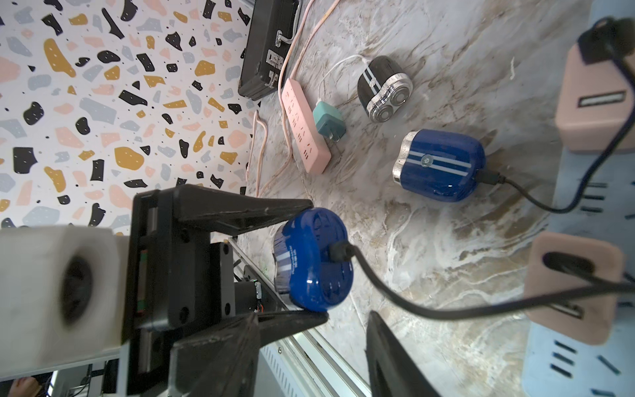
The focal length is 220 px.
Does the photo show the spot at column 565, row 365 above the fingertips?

no

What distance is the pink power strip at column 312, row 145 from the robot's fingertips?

approx. 29 cm

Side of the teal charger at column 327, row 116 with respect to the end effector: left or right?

right

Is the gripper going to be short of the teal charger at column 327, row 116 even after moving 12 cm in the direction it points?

yes

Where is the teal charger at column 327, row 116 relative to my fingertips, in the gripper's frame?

2 cm right, 4 cm up, 27 cm forward

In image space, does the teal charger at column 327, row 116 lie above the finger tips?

yes

